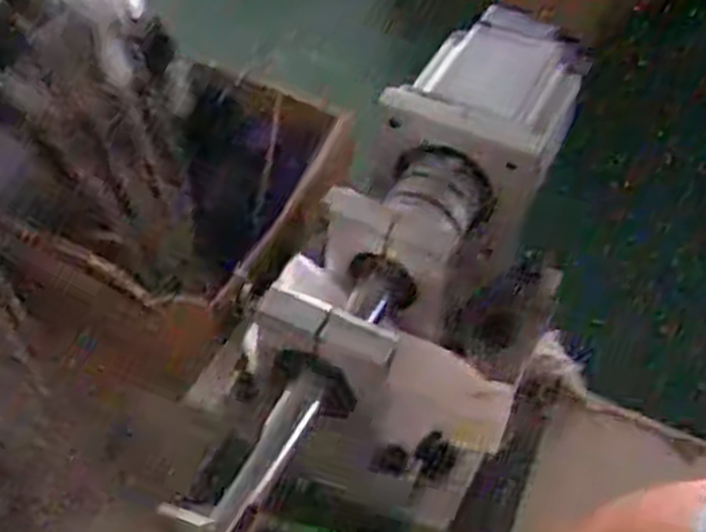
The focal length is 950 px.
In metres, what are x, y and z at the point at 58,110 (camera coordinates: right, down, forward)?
(-0.203, -0.107, 0.641)

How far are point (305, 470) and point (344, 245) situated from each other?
0.11m

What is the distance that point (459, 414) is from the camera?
1.544 ft

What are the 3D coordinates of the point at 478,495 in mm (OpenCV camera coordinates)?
(61, 112, 475)

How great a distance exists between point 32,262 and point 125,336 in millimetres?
71

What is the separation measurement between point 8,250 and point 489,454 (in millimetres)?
286

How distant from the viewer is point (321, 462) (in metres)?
0.46

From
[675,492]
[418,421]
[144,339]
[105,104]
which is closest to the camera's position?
[675,492]

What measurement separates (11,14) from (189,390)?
11.73 inches

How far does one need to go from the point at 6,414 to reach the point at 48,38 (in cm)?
26.1

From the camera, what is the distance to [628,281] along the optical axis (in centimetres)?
49.9

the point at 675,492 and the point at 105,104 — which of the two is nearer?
the point at 675,492

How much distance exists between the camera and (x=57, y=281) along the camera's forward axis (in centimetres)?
52.8

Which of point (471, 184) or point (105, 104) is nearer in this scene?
point (471, 184)

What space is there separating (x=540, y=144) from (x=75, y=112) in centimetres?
32.8

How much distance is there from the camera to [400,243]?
45.0 centimetres

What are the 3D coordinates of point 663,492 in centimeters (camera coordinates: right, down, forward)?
(12.4, 9.0, 39.4)

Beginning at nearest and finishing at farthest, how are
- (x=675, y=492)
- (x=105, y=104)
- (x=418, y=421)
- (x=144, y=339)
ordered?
(x=675, y=492)
(x=418, y=421)
(x=144, y=339)
(x=105, y=104)

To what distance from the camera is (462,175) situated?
1.610 ft

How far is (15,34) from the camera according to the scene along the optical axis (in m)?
0.62

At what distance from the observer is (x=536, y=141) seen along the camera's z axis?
0.48 metres

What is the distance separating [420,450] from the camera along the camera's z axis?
46.7 cm

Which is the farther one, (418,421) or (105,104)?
(105,104)
